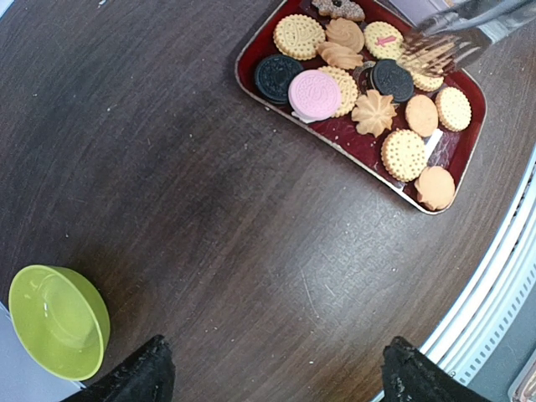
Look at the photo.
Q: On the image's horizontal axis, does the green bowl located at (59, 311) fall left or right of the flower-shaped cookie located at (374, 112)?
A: Left.
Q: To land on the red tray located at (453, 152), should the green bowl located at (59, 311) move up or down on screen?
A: Up.
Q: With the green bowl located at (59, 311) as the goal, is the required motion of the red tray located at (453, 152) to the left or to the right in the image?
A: Left.
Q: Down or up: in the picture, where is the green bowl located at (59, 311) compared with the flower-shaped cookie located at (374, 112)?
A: Down.
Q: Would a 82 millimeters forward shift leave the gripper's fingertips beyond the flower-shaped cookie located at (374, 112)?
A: No.
